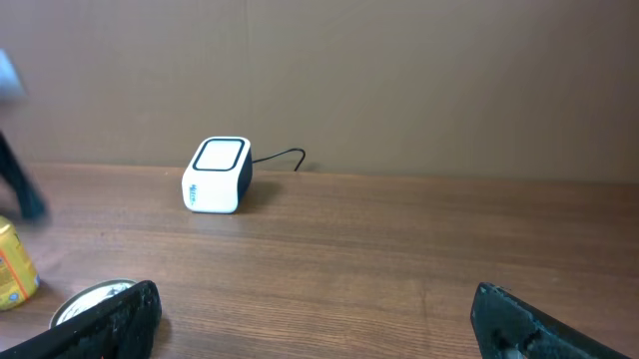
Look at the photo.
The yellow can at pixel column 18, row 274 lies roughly 403 mm from the fingertips.
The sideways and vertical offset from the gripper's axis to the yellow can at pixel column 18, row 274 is 315 mm left and 162 mm down.
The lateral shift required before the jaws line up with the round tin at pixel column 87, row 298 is 220 mm left.
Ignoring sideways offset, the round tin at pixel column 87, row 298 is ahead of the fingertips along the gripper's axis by 158 mm.
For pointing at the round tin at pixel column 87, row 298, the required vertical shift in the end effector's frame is down.
